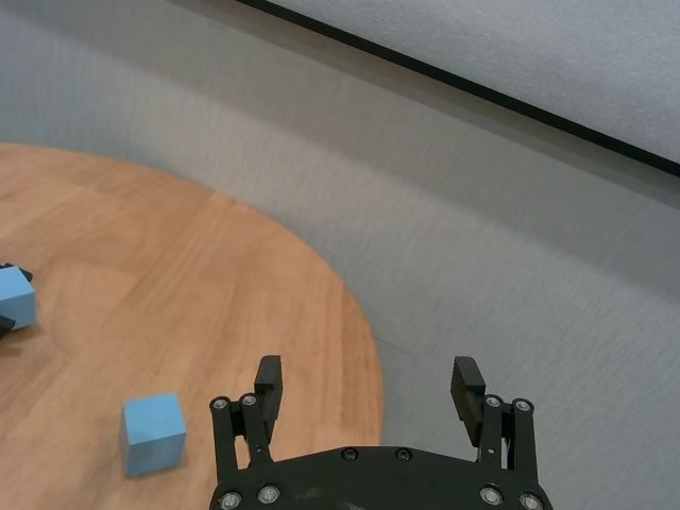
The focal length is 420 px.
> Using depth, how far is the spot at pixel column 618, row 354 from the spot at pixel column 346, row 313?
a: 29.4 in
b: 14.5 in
b
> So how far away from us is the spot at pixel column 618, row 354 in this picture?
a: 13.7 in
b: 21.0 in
b
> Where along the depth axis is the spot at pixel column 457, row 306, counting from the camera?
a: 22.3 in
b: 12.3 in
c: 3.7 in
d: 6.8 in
a
